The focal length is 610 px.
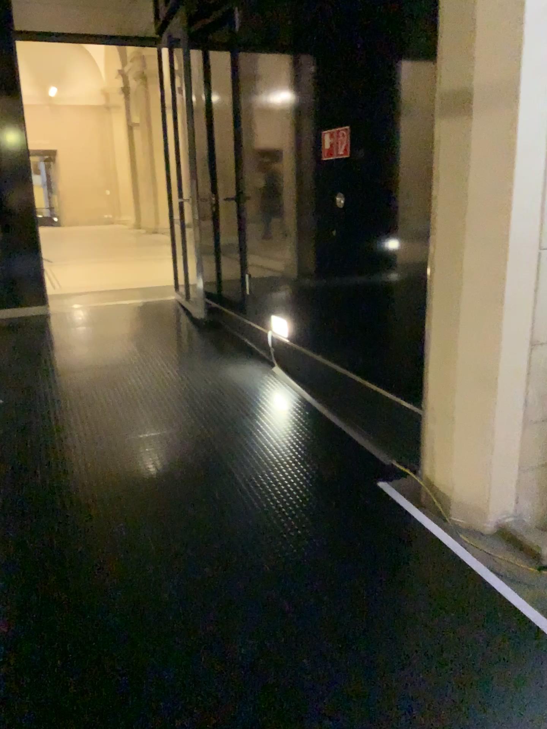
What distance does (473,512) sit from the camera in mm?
2738

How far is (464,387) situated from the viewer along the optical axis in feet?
8.63

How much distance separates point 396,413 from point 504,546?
2.69 feet

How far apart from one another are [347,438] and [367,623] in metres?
1.42

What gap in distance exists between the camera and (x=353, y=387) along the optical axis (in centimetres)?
348

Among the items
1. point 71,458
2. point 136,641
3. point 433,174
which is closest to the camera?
point 136,641

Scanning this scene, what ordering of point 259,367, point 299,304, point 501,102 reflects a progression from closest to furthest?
point 501,102 → point 299,304 → point 259,367

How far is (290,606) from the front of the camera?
6.97 feet

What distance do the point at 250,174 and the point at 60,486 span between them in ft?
9.21

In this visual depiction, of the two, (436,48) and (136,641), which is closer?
(136,641)

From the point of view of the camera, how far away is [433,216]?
2580 millimetres

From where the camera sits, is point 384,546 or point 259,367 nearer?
point 384,546

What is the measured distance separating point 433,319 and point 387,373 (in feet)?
2.03

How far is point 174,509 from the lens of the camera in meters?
2.70

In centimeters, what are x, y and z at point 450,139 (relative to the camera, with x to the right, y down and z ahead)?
(71, -86, 243)

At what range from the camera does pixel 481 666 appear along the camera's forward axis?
6.11ft

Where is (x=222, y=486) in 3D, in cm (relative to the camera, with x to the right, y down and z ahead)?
(-24, 62, 288)

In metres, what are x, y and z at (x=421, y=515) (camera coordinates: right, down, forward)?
(0.65, 0.69, 2.66)

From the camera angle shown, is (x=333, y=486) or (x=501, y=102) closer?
(x=501, y=102)

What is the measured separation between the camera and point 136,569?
7.56 ft

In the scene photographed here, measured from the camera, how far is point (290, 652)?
1.93 m

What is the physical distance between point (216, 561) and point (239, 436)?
3.68 ft

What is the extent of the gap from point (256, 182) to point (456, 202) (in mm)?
2428
